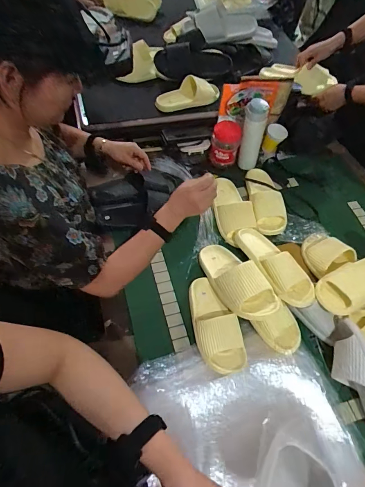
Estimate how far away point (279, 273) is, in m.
0.80
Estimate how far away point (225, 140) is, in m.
1.03
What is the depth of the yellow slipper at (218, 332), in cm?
75.3
